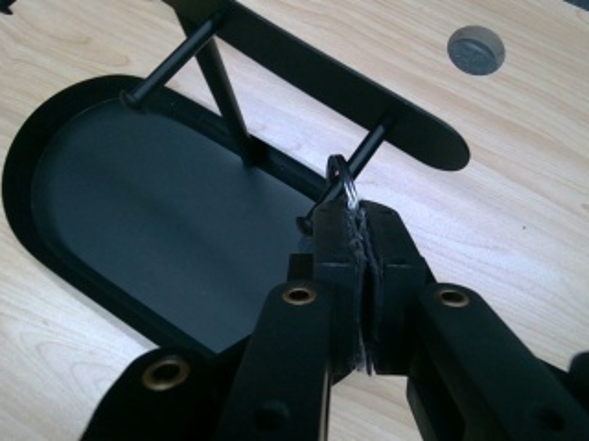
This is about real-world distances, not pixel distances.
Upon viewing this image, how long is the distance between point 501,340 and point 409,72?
31.6cm

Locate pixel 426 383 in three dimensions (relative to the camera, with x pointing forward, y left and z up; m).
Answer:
(0.070, -0.023, -0.029)

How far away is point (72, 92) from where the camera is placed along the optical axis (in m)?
0.31

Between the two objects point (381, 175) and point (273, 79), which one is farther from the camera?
point (273, 79)

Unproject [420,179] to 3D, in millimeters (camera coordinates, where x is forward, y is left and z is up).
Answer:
(308, -99, 32)

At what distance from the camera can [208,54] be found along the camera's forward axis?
0.19 m

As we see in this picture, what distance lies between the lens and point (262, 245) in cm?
30.6

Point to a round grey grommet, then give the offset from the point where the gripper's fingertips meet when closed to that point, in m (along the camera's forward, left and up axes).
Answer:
(475, 48), offset (0.222, -0.140, 0.155)

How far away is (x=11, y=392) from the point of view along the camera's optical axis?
0.960ft

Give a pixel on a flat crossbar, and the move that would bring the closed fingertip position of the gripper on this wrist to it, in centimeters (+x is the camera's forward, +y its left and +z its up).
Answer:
(299, 70), offset (1.3, 1.4, 5.3)

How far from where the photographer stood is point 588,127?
1.015 feet

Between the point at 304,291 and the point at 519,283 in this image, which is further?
the point at 519,283

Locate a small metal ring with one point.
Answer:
(345, 177)

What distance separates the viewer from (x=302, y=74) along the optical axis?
0.12 metres

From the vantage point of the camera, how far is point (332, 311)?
7.2cm

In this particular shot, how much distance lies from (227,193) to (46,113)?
0.15 metres

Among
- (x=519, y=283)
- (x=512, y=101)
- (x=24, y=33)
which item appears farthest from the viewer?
(x=24, y=33)

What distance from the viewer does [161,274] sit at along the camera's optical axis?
11.96 inches

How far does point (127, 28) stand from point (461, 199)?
0.32 m

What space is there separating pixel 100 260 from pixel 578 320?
1.168 ft
